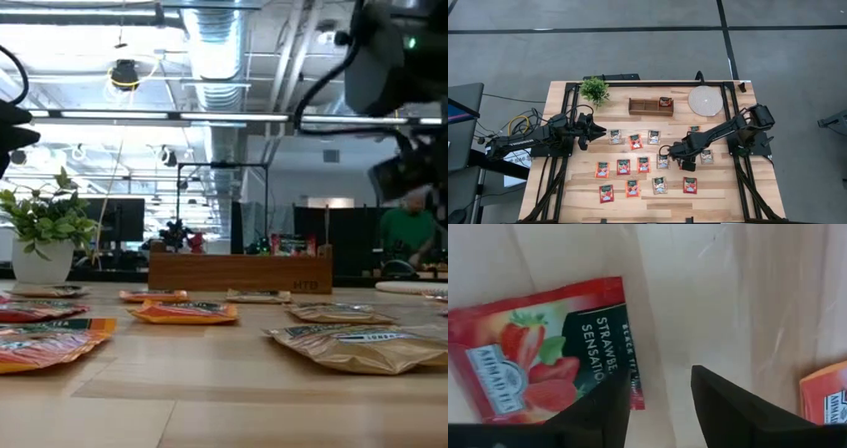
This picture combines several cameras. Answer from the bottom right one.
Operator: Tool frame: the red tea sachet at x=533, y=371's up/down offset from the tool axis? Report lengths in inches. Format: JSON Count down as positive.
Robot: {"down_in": -0.1}
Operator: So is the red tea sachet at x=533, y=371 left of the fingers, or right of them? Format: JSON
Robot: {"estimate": "left"}
